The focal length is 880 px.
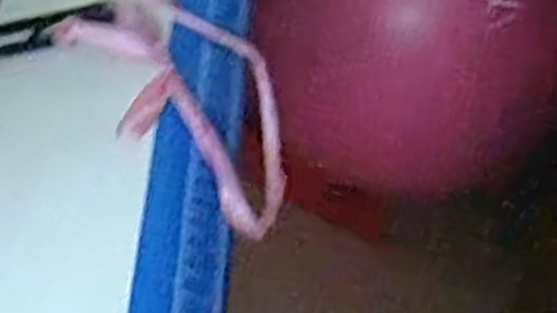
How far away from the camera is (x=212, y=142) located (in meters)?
0.40

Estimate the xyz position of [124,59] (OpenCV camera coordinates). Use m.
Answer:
(-0.072, -0.045, 0.408)

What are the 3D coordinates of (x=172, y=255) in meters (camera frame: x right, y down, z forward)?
(-0.045, 0.042, 0.375)

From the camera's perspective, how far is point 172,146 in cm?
39.5

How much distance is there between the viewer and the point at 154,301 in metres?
0.36

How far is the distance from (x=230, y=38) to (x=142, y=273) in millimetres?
134

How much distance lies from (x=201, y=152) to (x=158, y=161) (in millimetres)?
22

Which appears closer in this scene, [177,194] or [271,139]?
[177,194]

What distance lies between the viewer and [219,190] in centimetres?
40.0

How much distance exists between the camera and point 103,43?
0.41 metres

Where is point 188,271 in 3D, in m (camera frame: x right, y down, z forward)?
(-0.038, 0.049, 0.374)

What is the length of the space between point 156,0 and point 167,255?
5.28 inches

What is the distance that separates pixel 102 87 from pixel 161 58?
3.1 cm

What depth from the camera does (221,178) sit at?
1.316 feet

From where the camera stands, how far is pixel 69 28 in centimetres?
41.1

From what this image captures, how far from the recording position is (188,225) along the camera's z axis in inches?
15.14

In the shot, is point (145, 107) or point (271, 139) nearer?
point (145, 107)

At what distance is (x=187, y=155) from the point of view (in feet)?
1.30

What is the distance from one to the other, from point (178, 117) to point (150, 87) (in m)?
0.02
